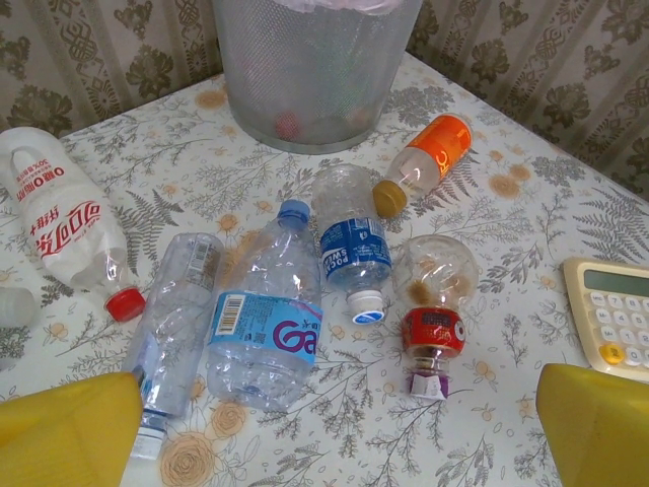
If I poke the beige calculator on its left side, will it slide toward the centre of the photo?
no

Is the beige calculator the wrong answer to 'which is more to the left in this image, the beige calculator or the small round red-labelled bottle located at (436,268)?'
yes

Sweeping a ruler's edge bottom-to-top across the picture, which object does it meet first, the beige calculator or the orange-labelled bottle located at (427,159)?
the beige calculator

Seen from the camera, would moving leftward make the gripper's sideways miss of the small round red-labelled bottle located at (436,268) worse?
yes

